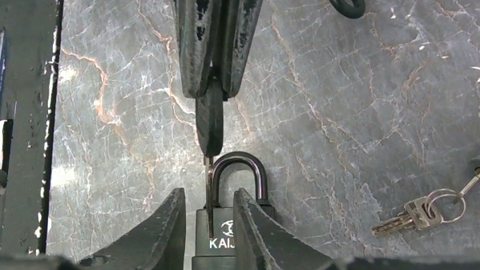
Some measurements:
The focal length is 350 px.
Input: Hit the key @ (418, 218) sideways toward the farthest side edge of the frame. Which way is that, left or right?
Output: left
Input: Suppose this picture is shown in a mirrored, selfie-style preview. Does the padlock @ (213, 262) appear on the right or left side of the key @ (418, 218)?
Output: right
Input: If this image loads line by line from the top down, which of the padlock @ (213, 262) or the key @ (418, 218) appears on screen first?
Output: the key
